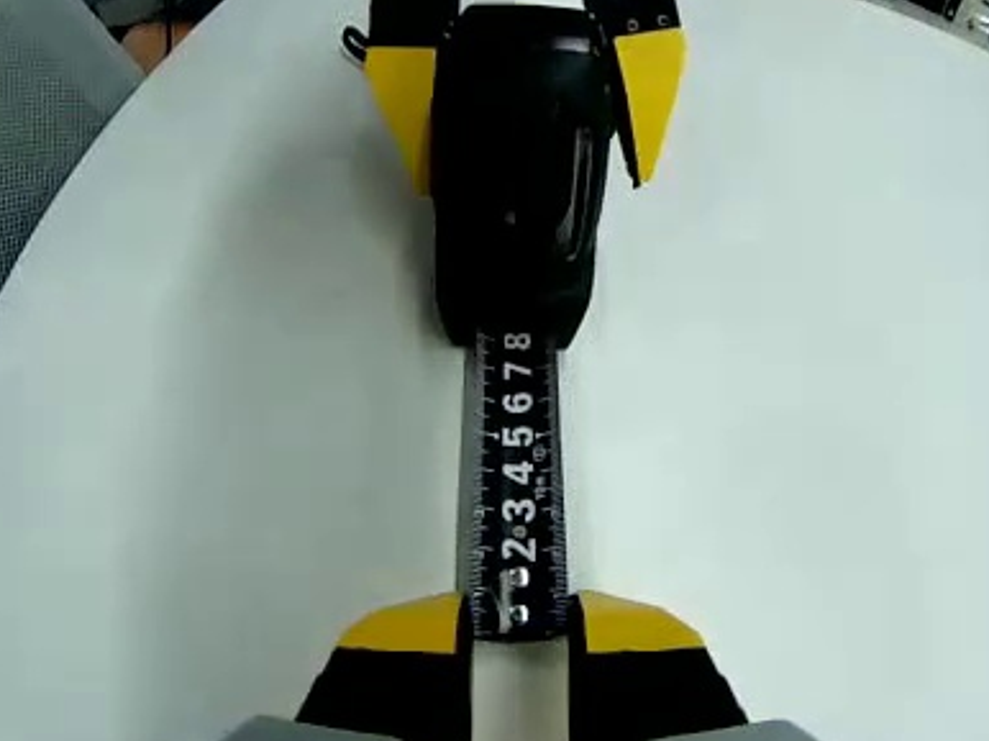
> Can the hand, opened 1 cm, get around the black tape measure @ <518, 501>?
No.
> Work out how far the black tape measure @ <518, 501> is from the camera's viewpoint. (in centimetres) Reply in plain English.
Measured from the camera, the black tape measure @ <518, 501> is 12.8 cm away.
